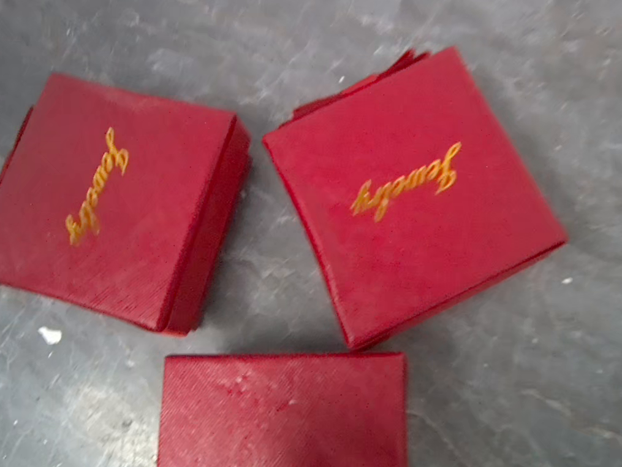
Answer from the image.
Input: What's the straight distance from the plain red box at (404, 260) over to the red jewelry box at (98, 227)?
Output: 116 millimeters
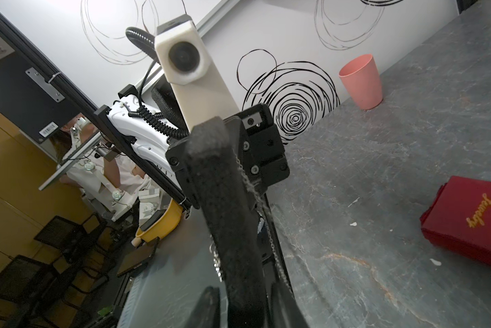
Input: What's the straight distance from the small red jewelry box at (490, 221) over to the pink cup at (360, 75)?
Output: 359 millimeters
